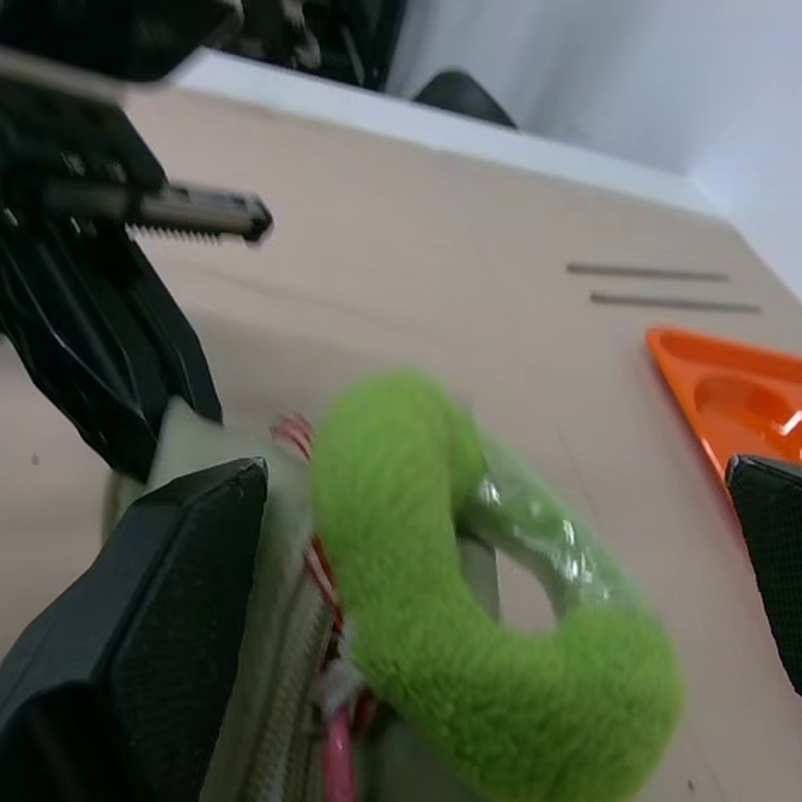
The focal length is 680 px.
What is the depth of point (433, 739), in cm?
8.4
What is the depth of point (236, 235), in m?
0.194
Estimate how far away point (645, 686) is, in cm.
8.7
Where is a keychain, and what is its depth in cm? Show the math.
Pixel: (477, 631)
Opposite edges: (315, 445), (647, 777)
Apparent size = √((647 − 315)² + (777 − 445)²) = 470 px
True size ≈ 6.4 cm
Depth = focal length × true size ÷ apparent size = 680 × 6.4 ÷ 470 = 9.3 cm
